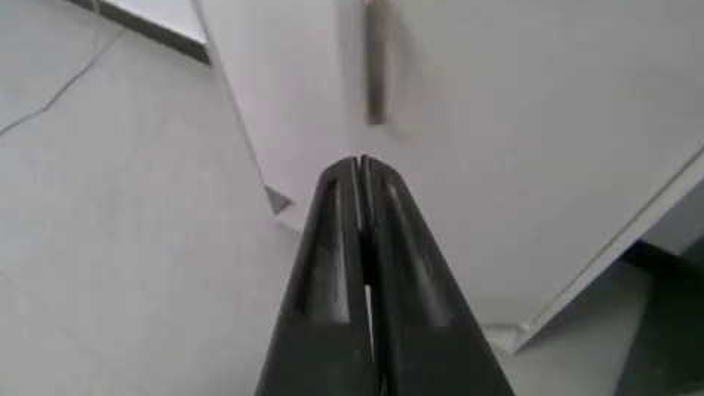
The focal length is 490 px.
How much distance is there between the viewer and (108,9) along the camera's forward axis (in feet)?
4.765

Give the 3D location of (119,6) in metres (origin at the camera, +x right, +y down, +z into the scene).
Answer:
(-0.693, -0.569, 1.409)

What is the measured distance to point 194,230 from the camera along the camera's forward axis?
1138 mm

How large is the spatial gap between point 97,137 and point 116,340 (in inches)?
22.41

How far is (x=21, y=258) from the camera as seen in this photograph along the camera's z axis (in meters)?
1.156

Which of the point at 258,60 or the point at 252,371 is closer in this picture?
the point at 258,60

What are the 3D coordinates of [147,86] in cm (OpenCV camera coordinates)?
(-58.4, -31.8, 135.9)

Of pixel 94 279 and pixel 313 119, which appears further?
pixel 94 279

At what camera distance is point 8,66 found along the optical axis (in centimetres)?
145.5

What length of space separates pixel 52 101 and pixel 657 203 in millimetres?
1497

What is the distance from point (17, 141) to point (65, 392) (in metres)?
0.739

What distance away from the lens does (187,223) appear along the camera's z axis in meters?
1.148

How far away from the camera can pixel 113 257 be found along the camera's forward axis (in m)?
1.131

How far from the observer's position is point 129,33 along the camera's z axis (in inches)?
57.85

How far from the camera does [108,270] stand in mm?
1117

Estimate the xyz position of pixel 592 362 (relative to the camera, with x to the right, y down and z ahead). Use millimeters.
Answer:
(456, 314, 951)

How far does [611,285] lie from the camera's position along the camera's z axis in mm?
1020

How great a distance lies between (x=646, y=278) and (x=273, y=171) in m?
0.777

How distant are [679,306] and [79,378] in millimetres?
1157

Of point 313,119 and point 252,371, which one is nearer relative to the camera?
point 313,119

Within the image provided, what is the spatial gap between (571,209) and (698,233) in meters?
0.519
